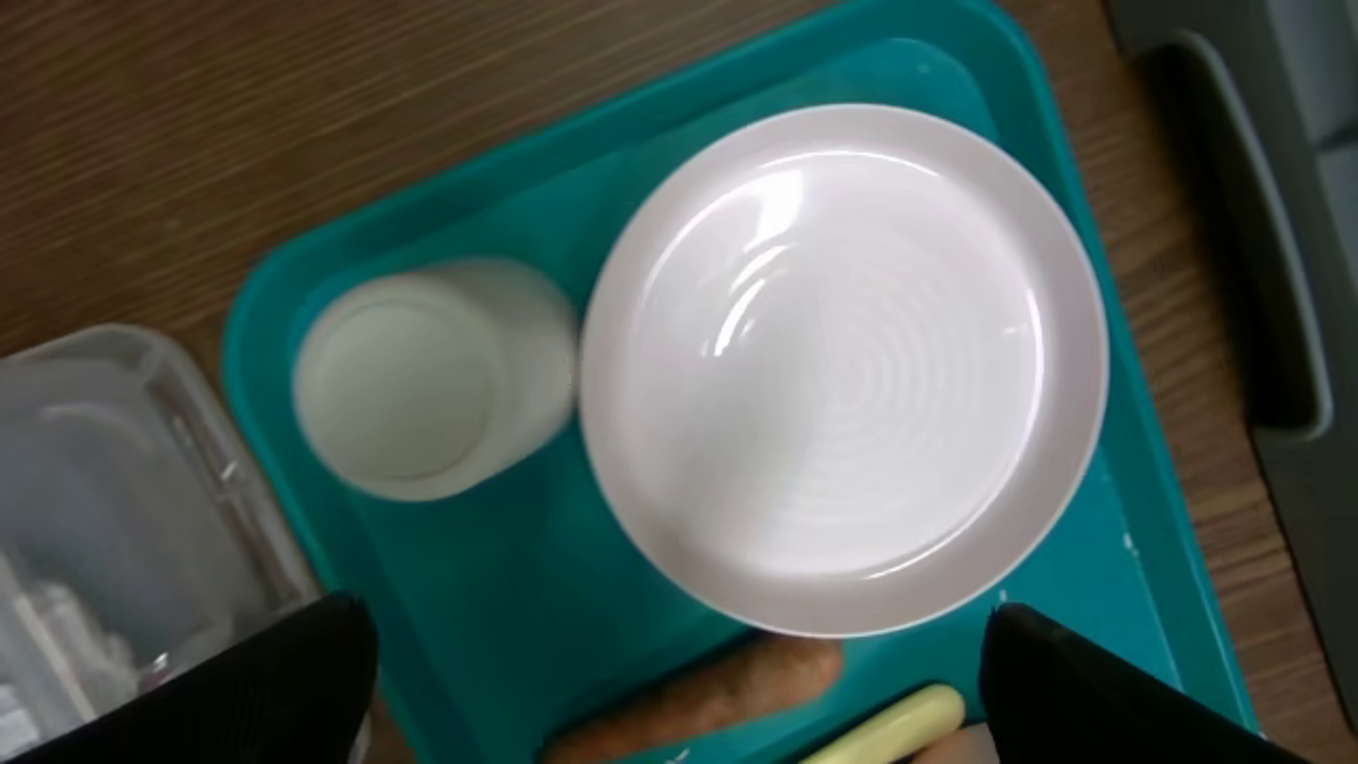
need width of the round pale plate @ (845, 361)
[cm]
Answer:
I'd estimate 18.5 centimetres.
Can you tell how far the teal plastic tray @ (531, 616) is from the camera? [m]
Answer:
0.265 metres from the camera.
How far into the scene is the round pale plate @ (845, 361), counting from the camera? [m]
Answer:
It's about 0.254 metres away.
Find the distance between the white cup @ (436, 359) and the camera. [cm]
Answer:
Looks like 16.8 centimetres.
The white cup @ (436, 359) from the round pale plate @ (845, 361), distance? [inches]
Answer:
That's roughly 5.8 inches.
